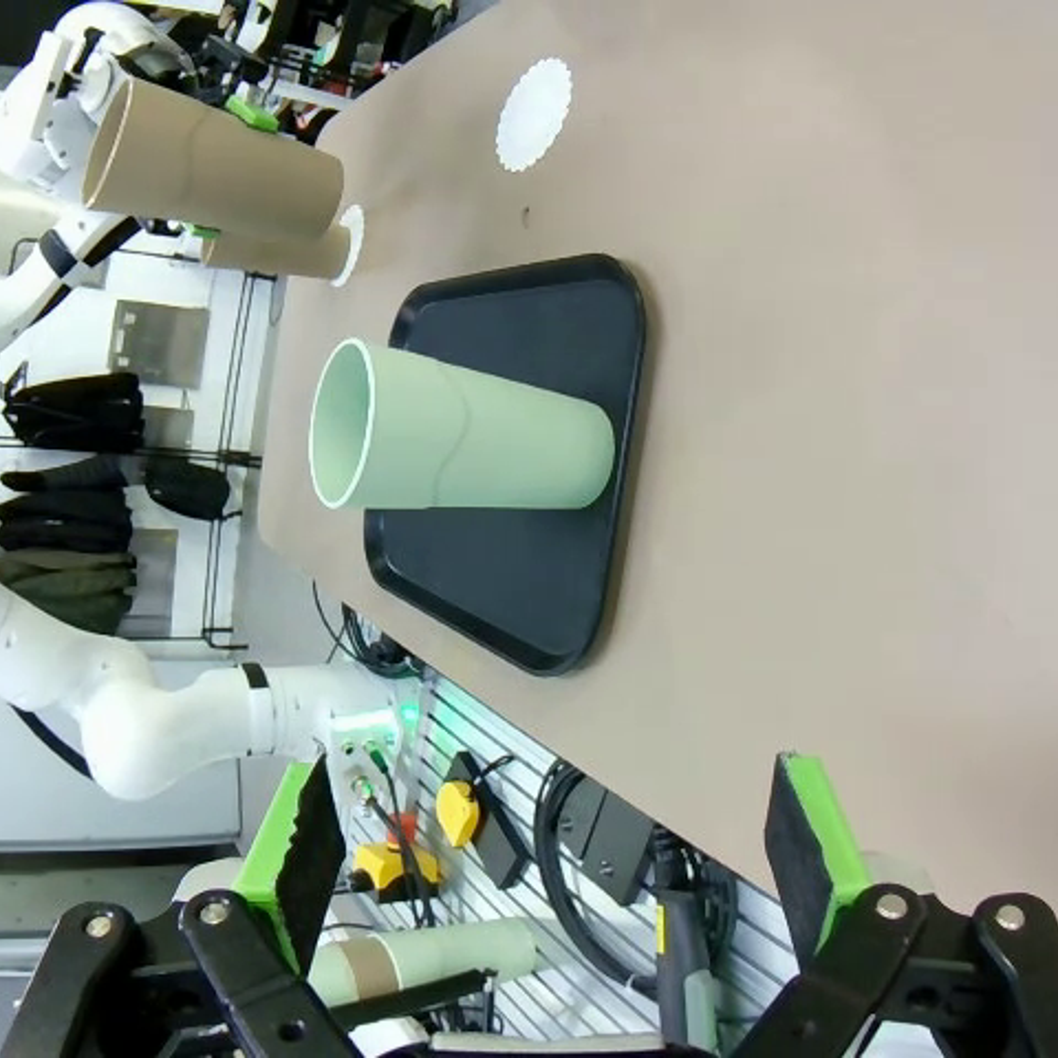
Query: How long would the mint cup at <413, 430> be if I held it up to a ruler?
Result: About 17.0 cm
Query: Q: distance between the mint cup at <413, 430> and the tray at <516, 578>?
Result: About 19.0 cm
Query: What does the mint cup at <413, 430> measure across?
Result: About 7.2 cm
